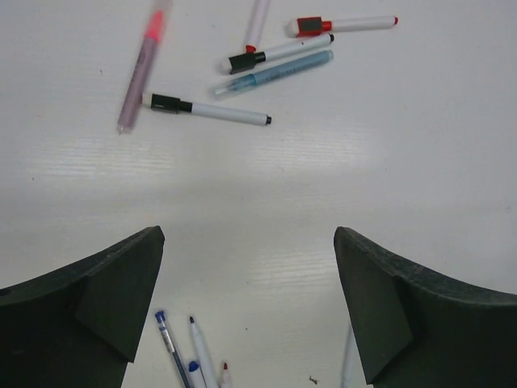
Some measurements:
Q1. Compute the lateral displacement of the blue cap near [192, 367] from the center of the fingertips. Roughly is fine. Tell me briefly.
A1. Probably 6 cm to the left.

Q2. Side of the white pen barrel near [199, 109] with respect to the end effector: left or right? Tell me briefly.
A2. Left, as far as I can tell.

Q3. find the forward offset of the white pen barrel near [199, 109] from the fingertips along the gripper's pointing direction
Roughly is fine. Tell me briefly.
A3. Approximately 15 cm.

